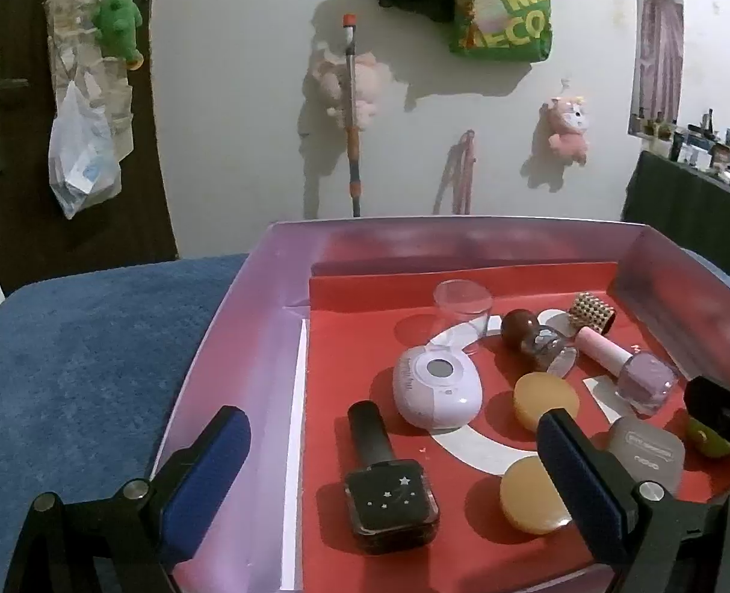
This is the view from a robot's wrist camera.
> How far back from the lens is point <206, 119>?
106.7 centimetres.
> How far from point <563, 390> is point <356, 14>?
118.7 centimetres.
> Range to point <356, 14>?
90.9 centimetres.
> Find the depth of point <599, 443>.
15.9 centimetres.
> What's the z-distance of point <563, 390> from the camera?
17.6 centimetres.
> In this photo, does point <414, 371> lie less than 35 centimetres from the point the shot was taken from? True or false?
True.
